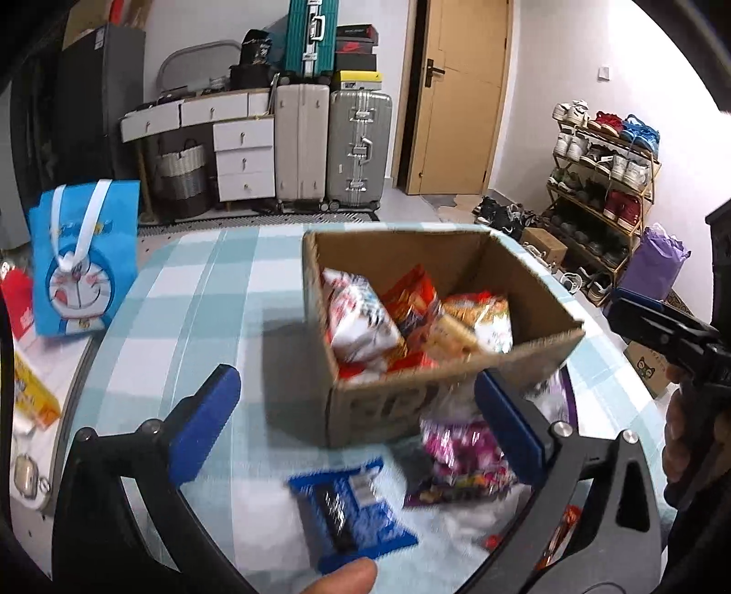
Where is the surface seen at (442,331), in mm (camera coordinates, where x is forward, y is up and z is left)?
(276, -46, -86)

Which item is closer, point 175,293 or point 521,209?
point 175,293

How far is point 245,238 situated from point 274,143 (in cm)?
164.2

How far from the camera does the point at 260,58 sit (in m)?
1.537

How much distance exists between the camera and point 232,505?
0.184m

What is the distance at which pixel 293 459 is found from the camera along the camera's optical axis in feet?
0.768

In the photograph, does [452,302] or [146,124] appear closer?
[452,302]

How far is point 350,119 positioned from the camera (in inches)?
71.74

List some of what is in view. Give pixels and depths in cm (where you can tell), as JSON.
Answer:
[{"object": "blue cookie packet", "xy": [351, 512], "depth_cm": 17.0}, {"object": "yellow packet", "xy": [32, 393]}, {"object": "cardboard box", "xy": [452, 397], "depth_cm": 20.6}, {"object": "blue Doraemon bag", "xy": [85, 269]}, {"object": "shoe rack", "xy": [598, 175]}]

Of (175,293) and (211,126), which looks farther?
(211,126)

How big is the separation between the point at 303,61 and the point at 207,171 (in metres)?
1.186

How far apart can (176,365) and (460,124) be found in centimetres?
307.4

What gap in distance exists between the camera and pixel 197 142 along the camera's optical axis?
194.1 centimetres

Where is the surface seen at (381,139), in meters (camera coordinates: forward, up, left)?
(1.959, 1.140, -0.186)

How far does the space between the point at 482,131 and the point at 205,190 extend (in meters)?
2.837

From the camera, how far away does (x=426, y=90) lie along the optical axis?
2.161 meters

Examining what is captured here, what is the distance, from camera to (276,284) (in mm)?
453

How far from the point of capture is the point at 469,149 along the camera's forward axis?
8.621 ft
